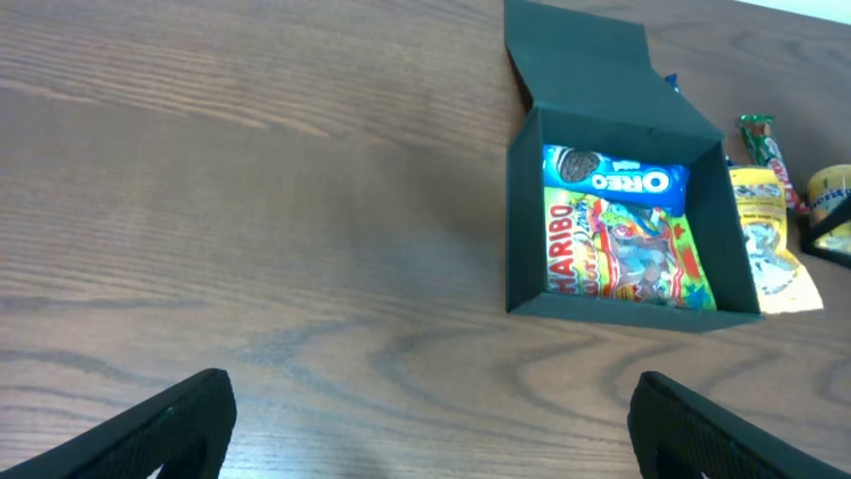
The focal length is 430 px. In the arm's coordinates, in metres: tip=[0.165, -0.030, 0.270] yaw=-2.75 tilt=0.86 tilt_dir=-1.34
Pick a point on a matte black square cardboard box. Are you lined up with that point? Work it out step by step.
Matte black square cardboard box: at (604, 105)
Spot straight below the gripper: (363, 410)
Error right in the image ≈ 0.214 m
Error up in the image ≈ 0.280 m
Image right, in the arm's axes = (cos(yaw), sin(yaw)) = (cos(-2.75), sin(-2.75)) = (-0.924, -0.382)
Image up, in the arm's axes = (-sin(yaw), cos(yaw)) = (0.382, -0.924)
Move = error right · image right + error up · image up = 0.214 · (-0.924, -0.382) + 0.280 · (0.382, -0.924) = (-0.091, -0.340) m
Target = tip + move = (0.165, -0.030) + (-0.091, -0.340) = (0.074, -0.370) m
Length of the move = √((-0.091)² + (-0.340)²) = 0.352 m
Lined up (within 0.02 m)? 0.352 ≥ 0.02, so no
